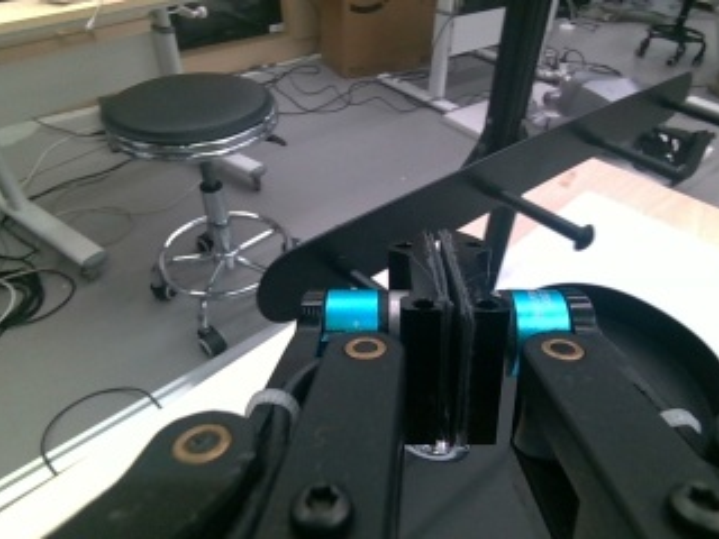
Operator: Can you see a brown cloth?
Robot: no
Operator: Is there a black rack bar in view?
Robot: yes
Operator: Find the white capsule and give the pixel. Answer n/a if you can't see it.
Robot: n/a
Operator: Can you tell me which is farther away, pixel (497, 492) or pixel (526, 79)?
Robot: pixel (526, 79)
